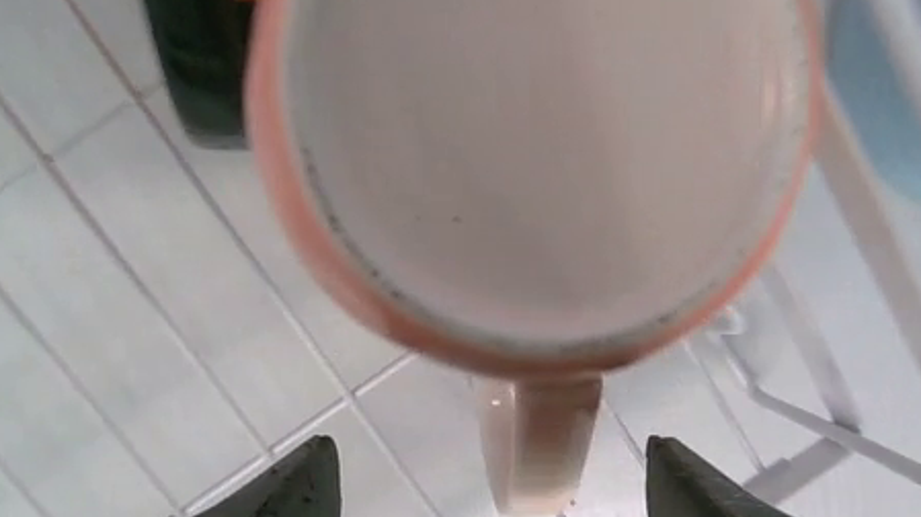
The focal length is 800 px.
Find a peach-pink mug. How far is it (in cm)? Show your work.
Location: (538, 93)
Endpoints: (267, 189), (798, 189)
Size in pixels = 798 - 267 = 531 px
Physical size ~ 7.4 cm
Depth = focal length * physical size / size in pixels = 800 * 7.4 / 531 = 11.1 cm
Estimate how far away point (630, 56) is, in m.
0.106
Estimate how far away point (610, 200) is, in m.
0.110
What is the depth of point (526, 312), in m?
0.111
